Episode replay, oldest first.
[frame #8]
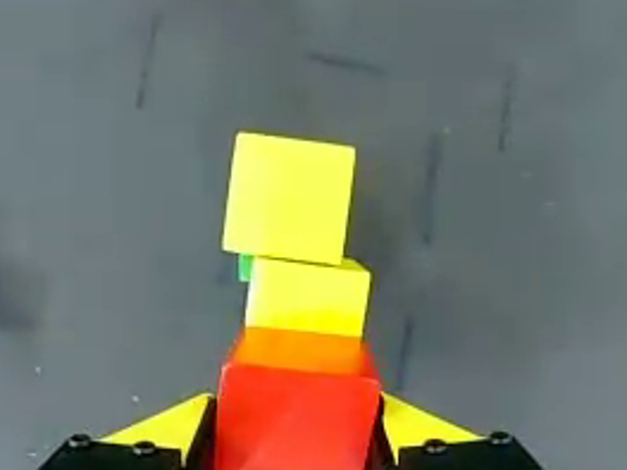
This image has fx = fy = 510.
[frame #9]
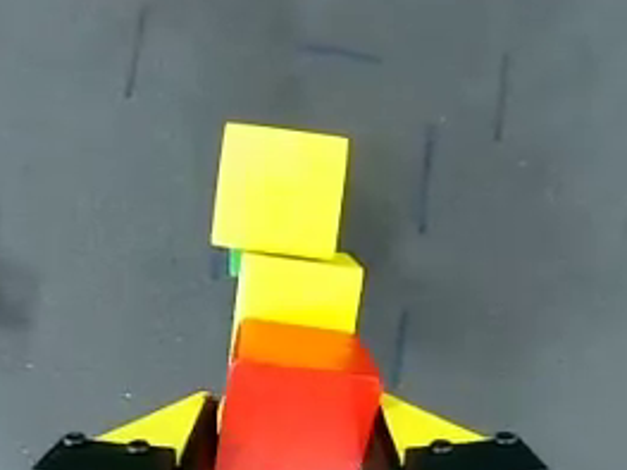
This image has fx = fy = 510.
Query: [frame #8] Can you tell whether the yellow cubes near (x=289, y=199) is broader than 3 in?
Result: no
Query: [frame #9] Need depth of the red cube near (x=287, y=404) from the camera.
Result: It's roughly 3.5 in from the lens.
